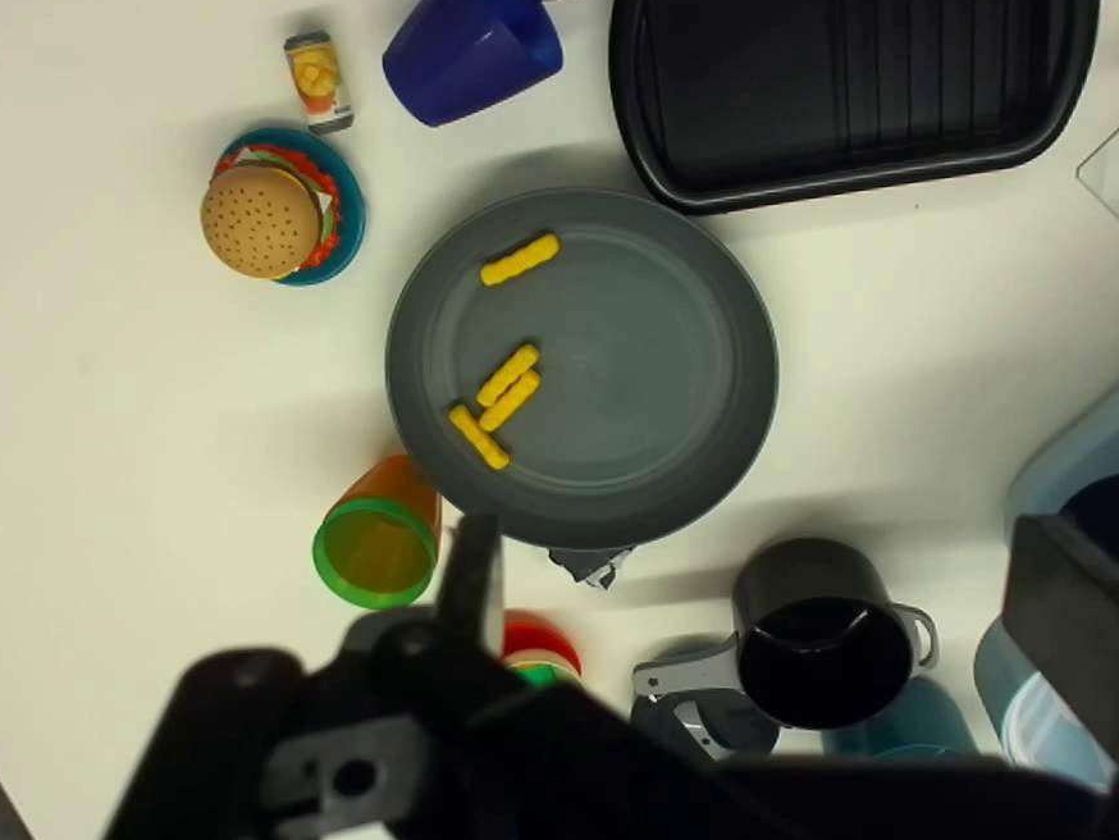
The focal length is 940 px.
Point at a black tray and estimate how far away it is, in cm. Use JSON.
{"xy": [859, 77], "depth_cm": 54.4}
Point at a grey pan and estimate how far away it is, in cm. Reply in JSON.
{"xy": [643, 359], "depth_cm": 62.5}
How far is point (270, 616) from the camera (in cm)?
75.1
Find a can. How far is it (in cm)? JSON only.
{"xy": [318, 80], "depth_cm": 54.3}
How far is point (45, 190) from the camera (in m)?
0.609
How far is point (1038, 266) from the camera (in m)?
0.588
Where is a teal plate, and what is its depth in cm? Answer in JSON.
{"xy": [351, 219], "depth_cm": 59.1}
